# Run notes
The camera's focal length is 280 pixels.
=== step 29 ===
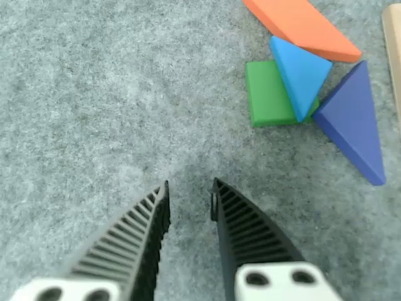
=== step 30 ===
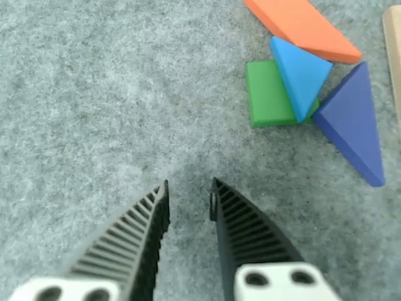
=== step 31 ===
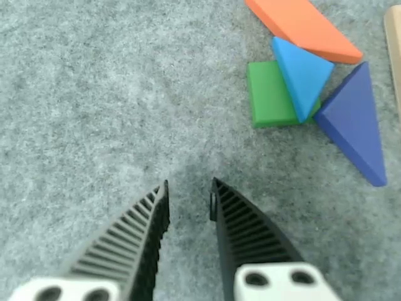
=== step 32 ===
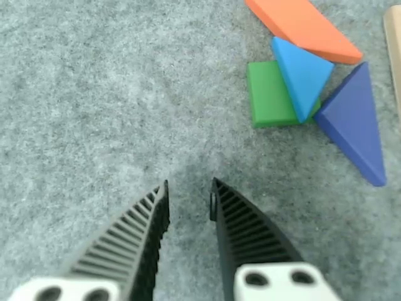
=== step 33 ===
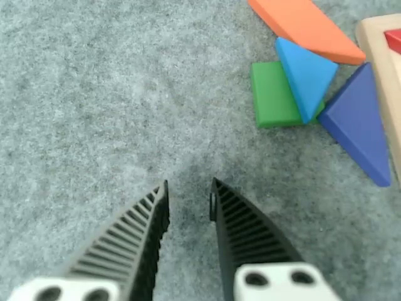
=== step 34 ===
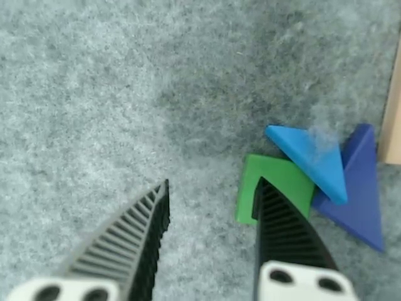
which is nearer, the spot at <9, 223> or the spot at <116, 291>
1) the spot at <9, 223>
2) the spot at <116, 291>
2)
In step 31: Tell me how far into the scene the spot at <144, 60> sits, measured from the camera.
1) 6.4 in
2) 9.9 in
1)
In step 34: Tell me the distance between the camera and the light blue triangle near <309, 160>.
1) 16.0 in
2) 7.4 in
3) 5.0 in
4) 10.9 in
3)
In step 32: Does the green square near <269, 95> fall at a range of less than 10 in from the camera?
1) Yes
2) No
1)
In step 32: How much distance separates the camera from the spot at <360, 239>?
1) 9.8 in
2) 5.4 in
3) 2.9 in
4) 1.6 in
2)
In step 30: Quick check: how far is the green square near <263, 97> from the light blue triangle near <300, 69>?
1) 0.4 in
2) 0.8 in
2)
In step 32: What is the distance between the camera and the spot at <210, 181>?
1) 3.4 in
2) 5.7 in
2)
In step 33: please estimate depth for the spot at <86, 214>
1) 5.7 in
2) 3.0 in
1)
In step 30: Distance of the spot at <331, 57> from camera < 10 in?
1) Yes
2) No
1)
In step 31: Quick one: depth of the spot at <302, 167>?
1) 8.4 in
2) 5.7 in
2)
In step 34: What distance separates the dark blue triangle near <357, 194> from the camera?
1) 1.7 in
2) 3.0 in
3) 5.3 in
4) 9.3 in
3)
